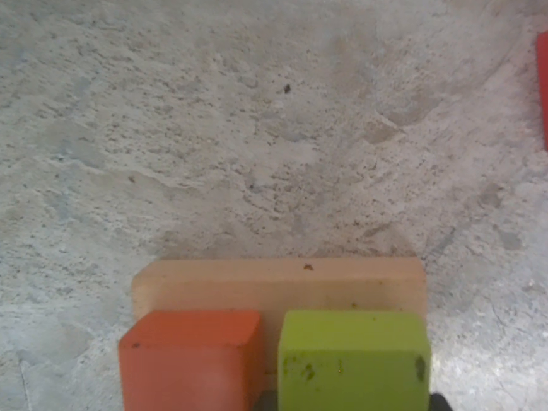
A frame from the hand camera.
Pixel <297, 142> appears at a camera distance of 11.3 centimeters.
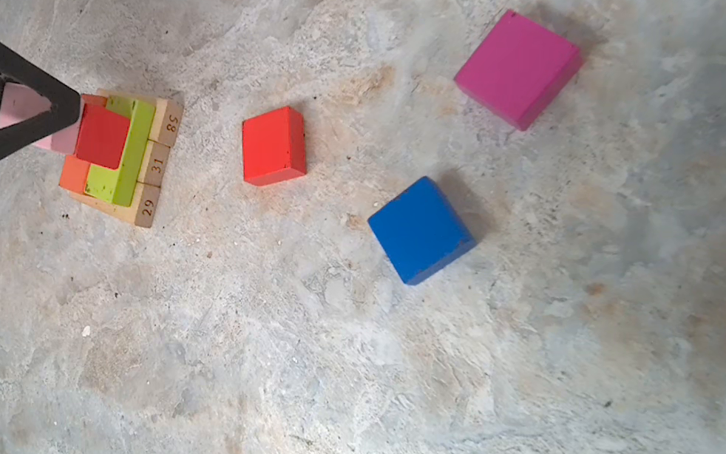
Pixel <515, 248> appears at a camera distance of 20.8 centimeters.
